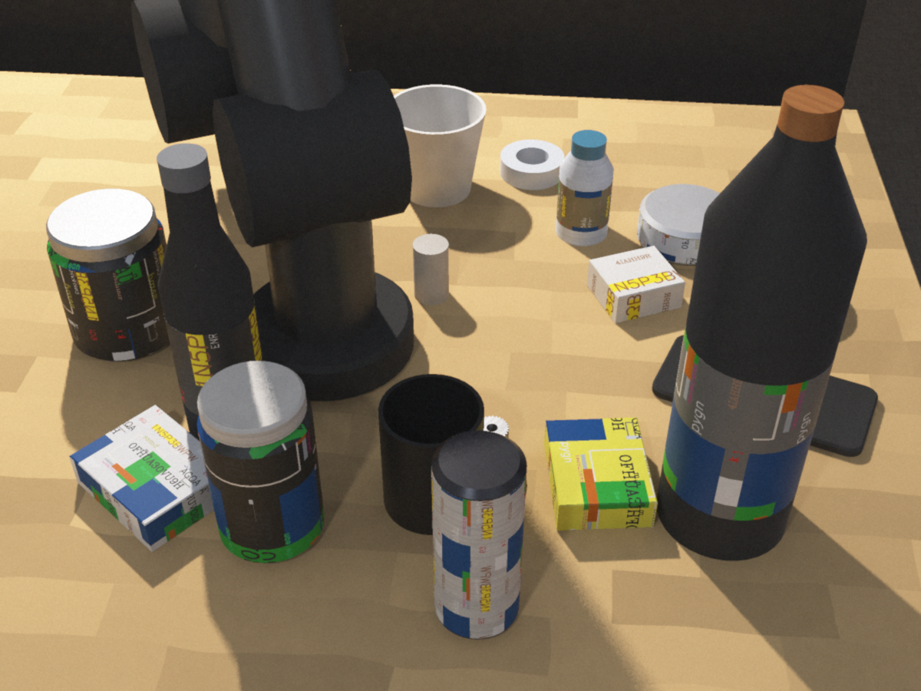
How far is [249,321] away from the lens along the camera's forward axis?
0.75 metres

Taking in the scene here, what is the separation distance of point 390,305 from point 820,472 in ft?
1.13

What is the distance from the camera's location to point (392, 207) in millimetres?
790

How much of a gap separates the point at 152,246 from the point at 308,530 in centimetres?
26.2

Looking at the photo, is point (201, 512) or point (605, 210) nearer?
point (201, 512)

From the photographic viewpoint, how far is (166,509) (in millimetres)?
737

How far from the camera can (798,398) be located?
650 mm

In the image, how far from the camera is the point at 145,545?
748 millimetres

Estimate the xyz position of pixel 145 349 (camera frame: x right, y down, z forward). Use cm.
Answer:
(-24.6, 0.3, 88.3)

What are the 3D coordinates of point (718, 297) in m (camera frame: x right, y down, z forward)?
(0.142, -0.026, 0.623)

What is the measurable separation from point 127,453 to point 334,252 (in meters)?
0.20

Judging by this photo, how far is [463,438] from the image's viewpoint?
0.64 meters

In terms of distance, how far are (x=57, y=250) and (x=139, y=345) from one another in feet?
0.32

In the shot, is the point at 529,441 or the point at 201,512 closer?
the point at 201,512

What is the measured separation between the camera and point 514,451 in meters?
0.63

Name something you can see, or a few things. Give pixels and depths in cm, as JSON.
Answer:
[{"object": "can", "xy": [477, 532], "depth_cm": 62.4}, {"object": "box", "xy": [599, 474], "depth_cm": 76.3}]

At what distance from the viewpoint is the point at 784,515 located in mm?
731
